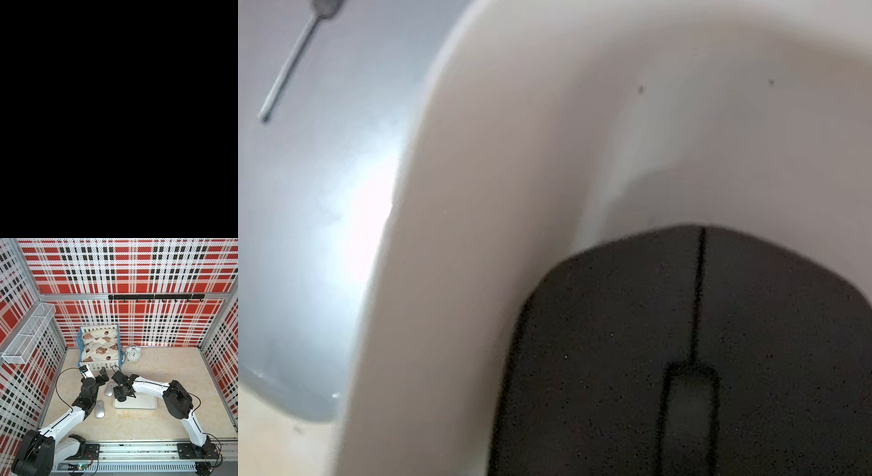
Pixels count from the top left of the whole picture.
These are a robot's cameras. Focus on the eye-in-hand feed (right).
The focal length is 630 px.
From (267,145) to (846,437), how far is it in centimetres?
8.7

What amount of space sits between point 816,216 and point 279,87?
7.8 cm

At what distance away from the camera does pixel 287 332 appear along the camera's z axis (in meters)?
0.107

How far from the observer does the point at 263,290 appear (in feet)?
0.349

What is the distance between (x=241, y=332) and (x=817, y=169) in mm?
91

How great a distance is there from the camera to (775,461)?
0.076m

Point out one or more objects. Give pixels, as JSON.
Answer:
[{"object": "black mouse", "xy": [693, 439]}]

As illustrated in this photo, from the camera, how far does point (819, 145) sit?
0.087m

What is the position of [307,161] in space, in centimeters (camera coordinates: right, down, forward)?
(-3.3, -1.1, 9.7)

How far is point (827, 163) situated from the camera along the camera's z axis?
8.7 centimetres

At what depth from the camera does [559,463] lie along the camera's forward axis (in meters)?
0.083

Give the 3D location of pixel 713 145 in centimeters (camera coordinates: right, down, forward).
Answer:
(2.5, -1.3, 9.3)

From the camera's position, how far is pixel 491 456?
3.45 inches

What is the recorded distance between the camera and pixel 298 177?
0.322 feet
